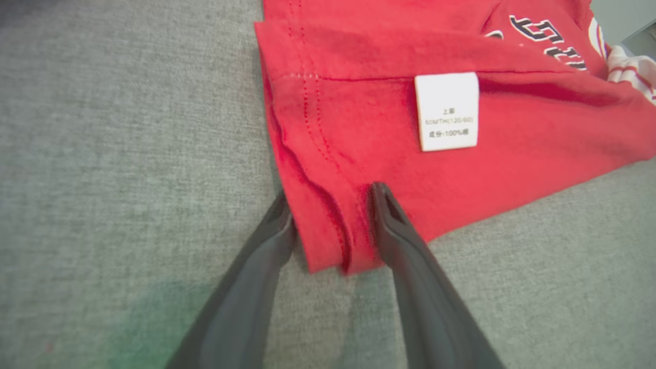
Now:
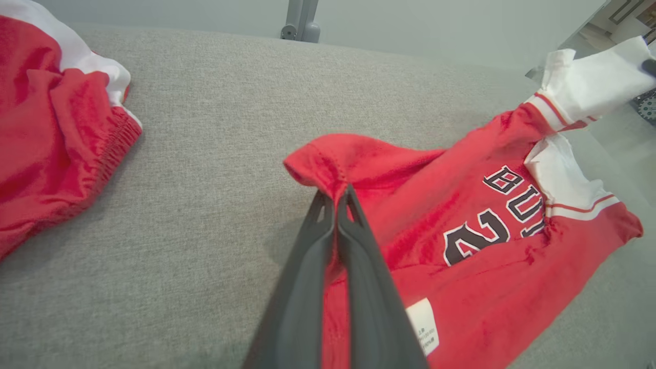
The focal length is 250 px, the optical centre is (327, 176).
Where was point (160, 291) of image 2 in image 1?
[166, 110]
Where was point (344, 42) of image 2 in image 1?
out of view
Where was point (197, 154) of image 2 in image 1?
out of view
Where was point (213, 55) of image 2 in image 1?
out of view
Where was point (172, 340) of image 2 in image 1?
[175, 182]
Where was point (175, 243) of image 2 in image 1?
[197, 54]
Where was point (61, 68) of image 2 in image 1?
out of view
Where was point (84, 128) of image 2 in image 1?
out of view
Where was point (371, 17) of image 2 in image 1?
out of view
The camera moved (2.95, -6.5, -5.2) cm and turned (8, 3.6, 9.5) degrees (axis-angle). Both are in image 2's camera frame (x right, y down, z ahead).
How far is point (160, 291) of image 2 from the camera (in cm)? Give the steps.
Match in image 1: (166, 110)
Lens distortion: small
Without the rotation = (166, 110) rotated by (-8, -3.6, -9.5) degrees = (140, 173)
Parallax in y = 173 - 291 = -118 px
Pixels from centre = 173 - 176 = -3 px
Depth = (focal length * move down - pixels from centre * move ahead) / parallax = (250 * (-6.5) - (-3) * (-5.2)) / (-118) = (-1625 - 15.6) / (-118) = -1640.6 / (-118) = 13.9 cm
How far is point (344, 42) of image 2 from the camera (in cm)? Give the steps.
Match in image 1: out of view, so can't triangulate
Depth ≈ 66.6 cm
